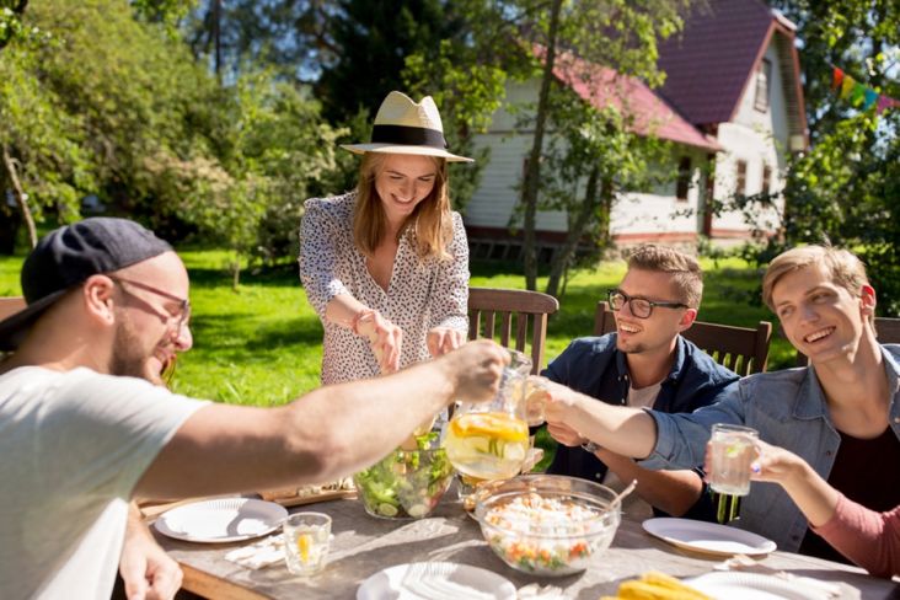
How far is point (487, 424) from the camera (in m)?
1.771
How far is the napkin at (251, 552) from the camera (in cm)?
183.8
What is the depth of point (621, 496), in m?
1.854
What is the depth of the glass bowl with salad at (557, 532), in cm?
177.1
